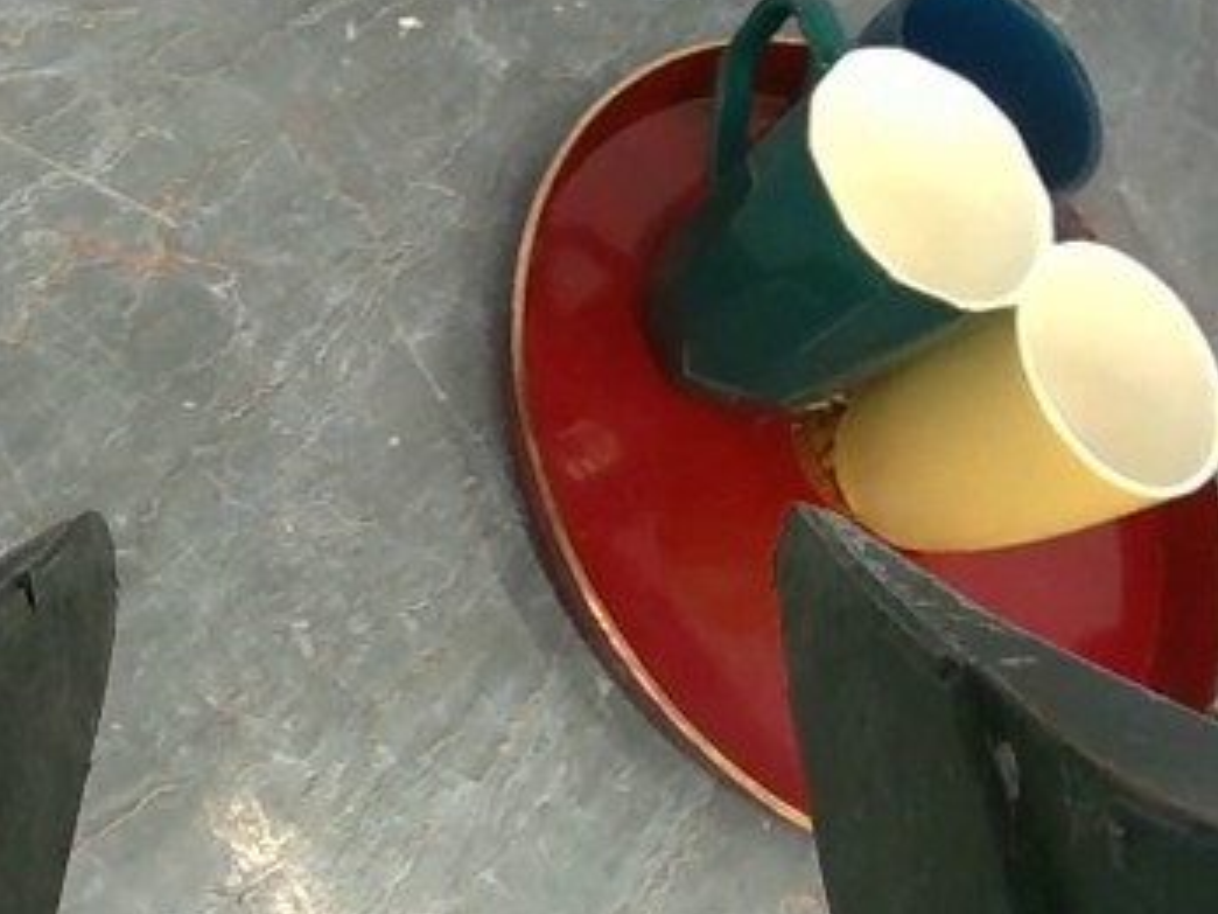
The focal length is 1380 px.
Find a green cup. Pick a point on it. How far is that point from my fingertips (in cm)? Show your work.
Where the fingertips would meet: pixel (445, 544), depth ~ 14.9 cm
Green cup: pixel (887, 218), depth ~ 36.8 cm
Ahead = object depth - fingertip depth = 36.8 - 14.9 = 21.9 cm
Right of the fingertips ~ 11.6 cm
Down from the fingertips ~ -6.0 cm
Total distance = sqrt(ahead**2 + right**2 + down**2) = sqrt(21.9**2 + 11.6**2 + (-6.0)**2) = 25.5 cm
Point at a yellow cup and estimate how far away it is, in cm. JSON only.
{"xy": [1076, 411], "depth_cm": 39.9}
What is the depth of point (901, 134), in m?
0.38
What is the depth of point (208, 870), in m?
0.35
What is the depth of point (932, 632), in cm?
10.6
